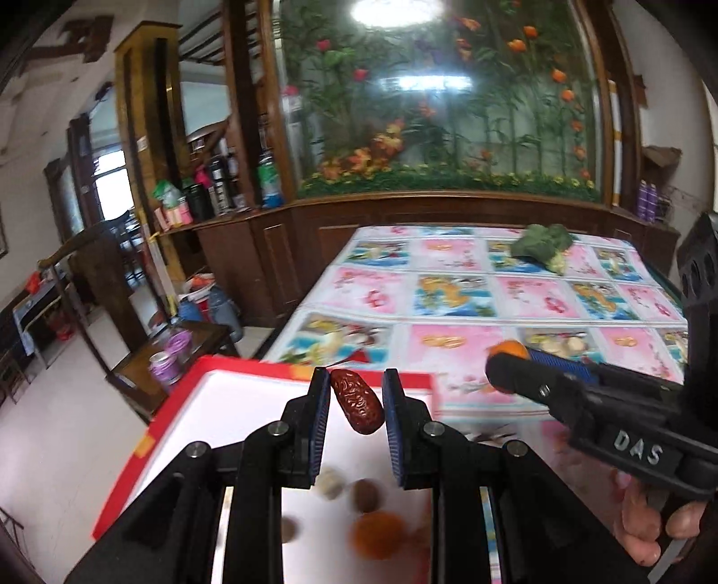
> Along the camera axes (x right, y forward, z up), how far is the wrinkled dark red date from the camera in each direction? Give signed values in cm.
[0.0, 10.9, -4.2]
